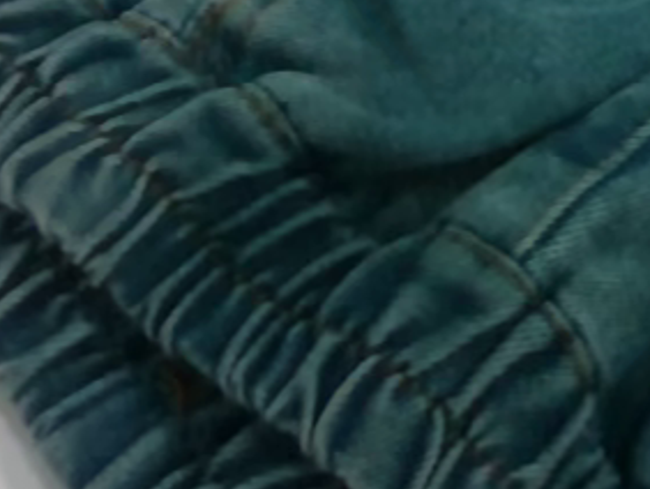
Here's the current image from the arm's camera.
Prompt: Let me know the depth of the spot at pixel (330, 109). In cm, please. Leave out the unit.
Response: 24.7

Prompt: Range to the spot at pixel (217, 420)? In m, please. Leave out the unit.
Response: 0.225

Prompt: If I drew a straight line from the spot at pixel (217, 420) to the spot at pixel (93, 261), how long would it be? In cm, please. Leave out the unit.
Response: 3.2

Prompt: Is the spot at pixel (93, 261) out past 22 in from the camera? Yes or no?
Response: No

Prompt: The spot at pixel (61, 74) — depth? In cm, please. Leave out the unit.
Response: 24.1

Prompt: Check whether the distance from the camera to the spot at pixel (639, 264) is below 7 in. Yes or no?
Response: No

